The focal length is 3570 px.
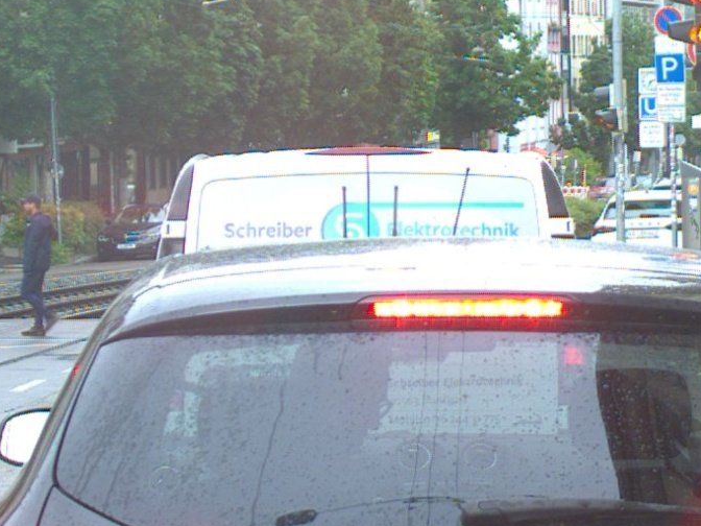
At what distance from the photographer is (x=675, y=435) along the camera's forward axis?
17.2ft

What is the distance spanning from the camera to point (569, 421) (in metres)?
5.31

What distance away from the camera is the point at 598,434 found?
17.5 feet

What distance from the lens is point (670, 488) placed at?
517 cm
